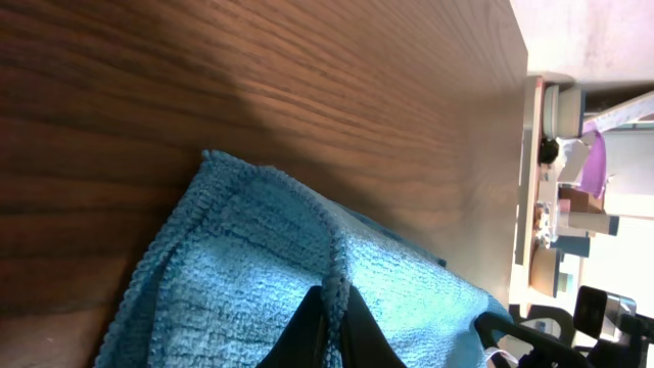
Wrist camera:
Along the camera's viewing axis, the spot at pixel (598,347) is 264 millimeters out.
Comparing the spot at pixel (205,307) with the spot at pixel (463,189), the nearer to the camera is the spot at pixel (205,307).
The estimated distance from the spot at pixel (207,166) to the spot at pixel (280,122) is 44 millimeters.
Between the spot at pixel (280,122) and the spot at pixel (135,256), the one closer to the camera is the spot at pixel (135,256).
